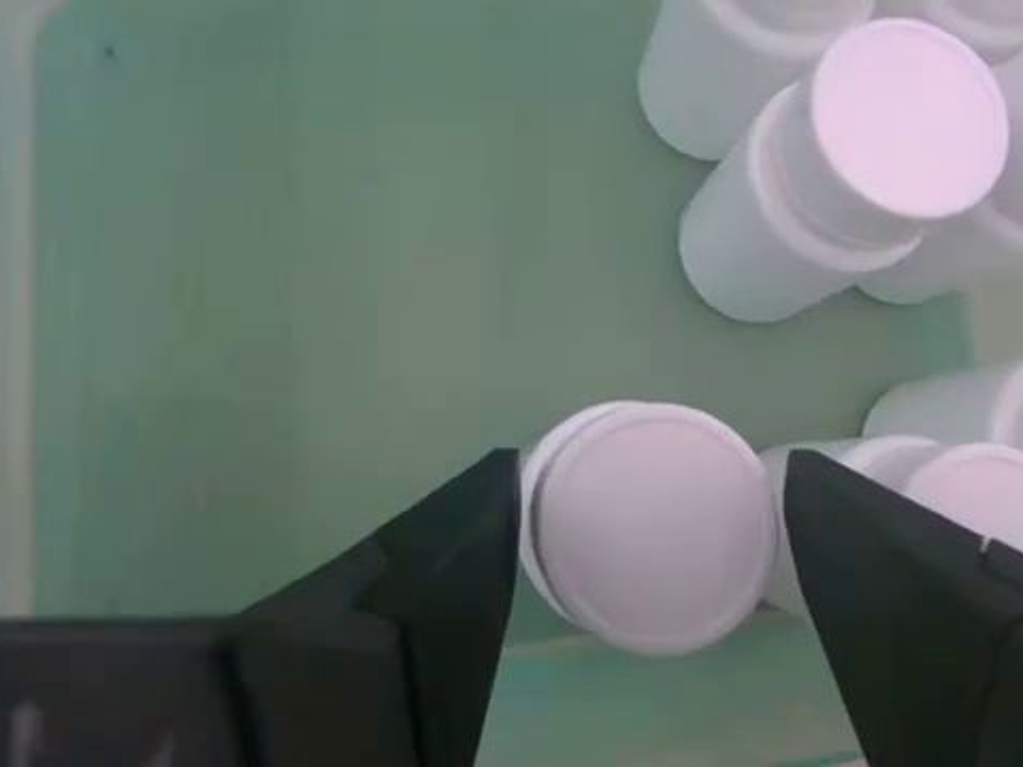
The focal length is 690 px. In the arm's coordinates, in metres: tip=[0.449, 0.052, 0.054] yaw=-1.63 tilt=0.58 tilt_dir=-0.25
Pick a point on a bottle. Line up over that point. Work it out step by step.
Bottle: at (651, 529)
Where the gripper would land: (648, 507)
Offset right in the picture ≈ -0.002 m
Offset up in the picture ≈ -0.003 m
Picture right, in the arm's axes = (cos(yaw), sin(yaw)) = (cos(-1.63), sin(-1.63)) = (-0.059, -0.998)
Picture up, in the arm's axes = (-sin(yaw), cos(yaw)) = (0.998, -0.059)
Move = offset right × picture right + offset up × picture up = -0.002 × (-0.059, -0.998) + (-0.003) × (0.998, -0.059) = (-0.003, 0.002) m
New position = tip + move = (0.449, 0.052) + (-0.003, 0.002) = (0.446, 0.054) m
Distance to move = √((-0.003)² + 0.002²) = 0.004 m
Lined up before the move (within 0.02 m)? 0.004 < 0.02, so yes
